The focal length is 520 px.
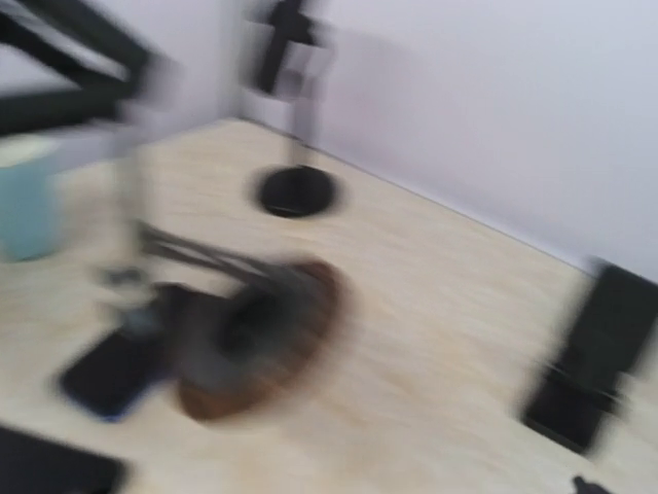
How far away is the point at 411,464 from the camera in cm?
34.0

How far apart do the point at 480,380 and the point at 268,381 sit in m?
0.264

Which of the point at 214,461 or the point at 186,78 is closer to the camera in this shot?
the point at 214,461

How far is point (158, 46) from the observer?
71.5cm

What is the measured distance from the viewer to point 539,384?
40.2 centimetres

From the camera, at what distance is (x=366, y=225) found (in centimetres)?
59.8

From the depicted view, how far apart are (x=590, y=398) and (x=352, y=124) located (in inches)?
19.93

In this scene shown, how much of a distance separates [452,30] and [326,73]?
216 millimetres

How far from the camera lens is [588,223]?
55.5 cm

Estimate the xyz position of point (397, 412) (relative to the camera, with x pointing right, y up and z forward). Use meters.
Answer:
(0.055, -0.122, 0.378)

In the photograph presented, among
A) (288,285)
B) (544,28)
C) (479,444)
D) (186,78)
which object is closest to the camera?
(288,285)

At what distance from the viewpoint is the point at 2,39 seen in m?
0.173

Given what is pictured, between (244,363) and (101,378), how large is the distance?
21.3 cm

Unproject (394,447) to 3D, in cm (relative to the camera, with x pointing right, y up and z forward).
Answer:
(4.9, -14.0, 35.2)

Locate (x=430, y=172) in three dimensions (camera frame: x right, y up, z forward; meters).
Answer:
(0.141, 0.099, 0.682)

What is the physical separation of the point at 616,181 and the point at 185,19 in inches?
24.36

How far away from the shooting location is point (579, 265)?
58.0 centimetres

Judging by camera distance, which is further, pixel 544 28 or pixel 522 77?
pixel 522 77

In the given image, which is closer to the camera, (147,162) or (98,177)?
(98,177)

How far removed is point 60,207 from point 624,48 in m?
0.642

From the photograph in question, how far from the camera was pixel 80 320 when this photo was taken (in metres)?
0.432

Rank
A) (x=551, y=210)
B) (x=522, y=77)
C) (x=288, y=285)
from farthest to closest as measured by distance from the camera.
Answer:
1. (x=551, y=210)
2. (x=522, y=77)
3. (x=288, y=285)

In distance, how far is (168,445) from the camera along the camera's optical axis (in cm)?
33.8
